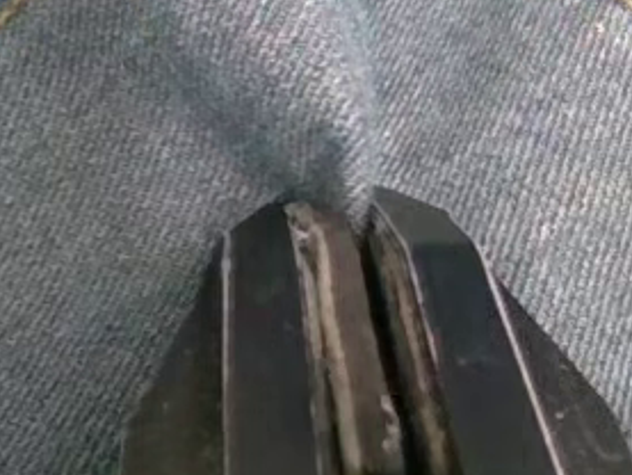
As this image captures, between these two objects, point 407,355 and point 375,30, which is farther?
point 375,30

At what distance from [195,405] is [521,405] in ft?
0.076

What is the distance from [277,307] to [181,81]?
34 mm

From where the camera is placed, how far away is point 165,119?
0.094m

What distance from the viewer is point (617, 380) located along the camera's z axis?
9.3 cm

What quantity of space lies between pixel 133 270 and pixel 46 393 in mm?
15

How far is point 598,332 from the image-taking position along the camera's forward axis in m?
0.094

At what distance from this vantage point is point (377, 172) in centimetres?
9.1

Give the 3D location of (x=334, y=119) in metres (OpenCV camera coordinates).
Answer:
(0.002, -0.012, 0.090)

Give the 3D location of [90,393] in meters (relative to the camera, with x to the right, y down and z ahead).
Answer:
(-0.022, 0.015, 0.087)

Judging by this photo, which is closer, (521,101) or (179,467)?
(179,467)

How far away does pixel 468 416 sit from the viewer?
6.4 cm

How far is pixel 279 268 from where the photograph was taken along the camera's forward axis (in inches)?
2.93

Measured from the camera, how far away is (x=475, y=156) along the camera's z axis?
9.9cm

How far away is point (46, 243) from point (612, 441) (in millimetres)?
57

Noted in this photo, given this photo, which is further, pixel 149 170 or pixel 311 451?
pixel 149 170

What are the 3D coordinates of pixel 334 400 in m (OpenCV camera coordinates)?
(0.001, 0.012, 0.067)

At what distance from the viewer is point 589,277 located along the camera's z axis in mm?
95

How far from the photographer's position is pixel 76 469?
86 millimetres
